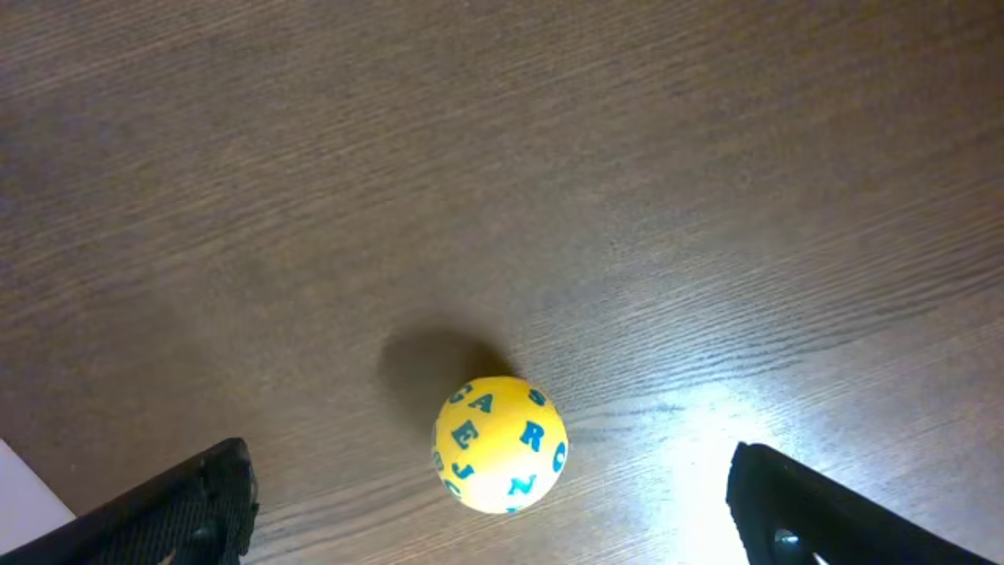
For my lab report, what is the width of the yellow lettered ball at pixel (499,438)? 6.1 centimetres
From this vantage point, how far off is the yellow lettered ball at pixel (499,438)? 22.8 centimetres
